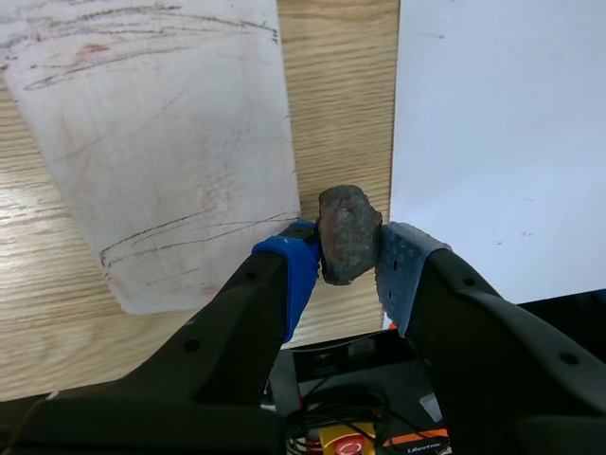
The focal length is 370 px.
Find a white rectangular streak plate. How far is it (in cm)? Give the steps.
Position in the image: (161, 143)
Opposite edges: (46, 160), (290, 132)
Size in the image = sqrt((290 - 46)^2 + (160 - 132)^2) = 246 px
Actual size: about 6.3 cm
Distance from the camera = focal length * actual size / size in the image = 370 * 6.3 / 246 = 9.5 cm
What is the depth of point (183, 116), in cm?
9.3
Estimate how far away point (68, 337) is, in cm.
13.9
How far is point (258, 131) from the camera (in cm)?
9.9
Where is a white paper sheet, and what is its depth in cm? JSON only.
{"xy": [502, 133], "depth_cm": 12.2}
